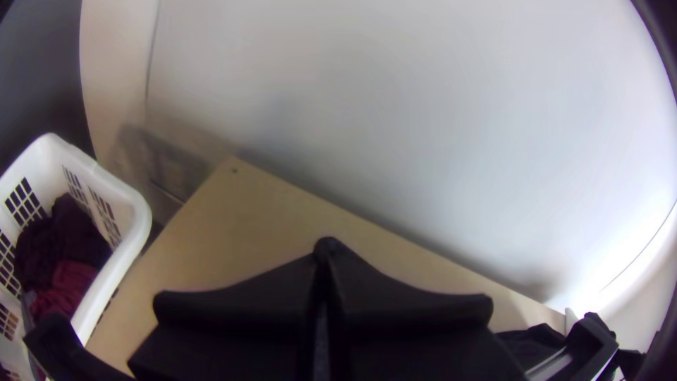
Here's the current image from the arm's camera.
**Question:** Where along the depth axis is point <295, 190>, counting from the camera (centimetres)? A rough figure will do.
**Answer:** 37

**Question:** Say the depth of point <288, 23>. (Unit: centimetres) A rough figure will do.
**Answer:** 32

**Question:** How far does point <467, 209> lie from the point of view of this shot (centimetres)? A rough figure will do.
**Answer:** 45

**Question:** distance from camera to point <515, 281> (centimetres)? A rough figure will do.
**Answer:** 54

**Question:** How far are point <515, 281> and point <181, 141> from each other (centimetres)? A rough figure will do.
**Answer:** 105

